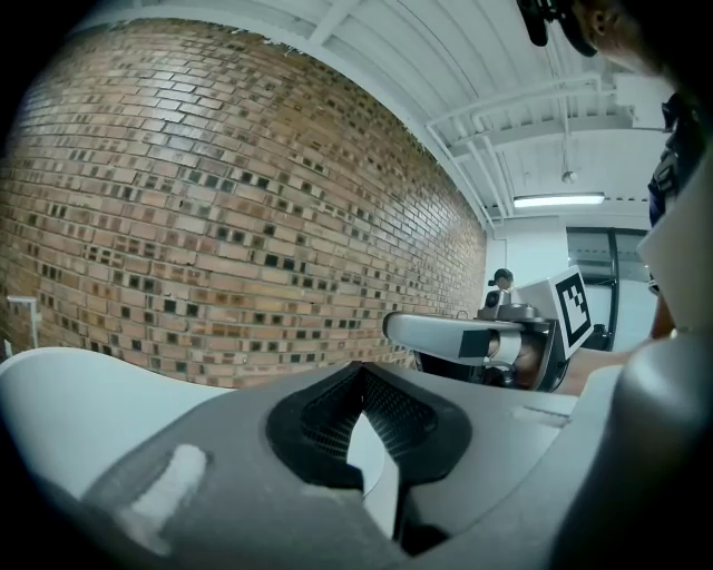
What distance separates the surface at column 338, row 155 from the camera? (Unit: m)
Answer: about 0.749 m
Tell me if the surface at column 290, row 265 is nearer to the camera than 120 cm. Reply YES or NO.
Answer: YES
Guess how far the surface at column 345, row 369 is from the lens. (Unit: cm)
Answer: about 9.5 cm
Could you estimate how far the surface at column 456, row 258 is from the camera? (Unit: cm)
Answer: about 165.3 cm
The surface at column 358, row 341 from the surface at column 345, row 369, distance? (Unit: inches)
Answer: about 34.4 in
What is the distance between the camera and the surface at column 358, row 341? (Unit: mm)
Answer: about 921 mm
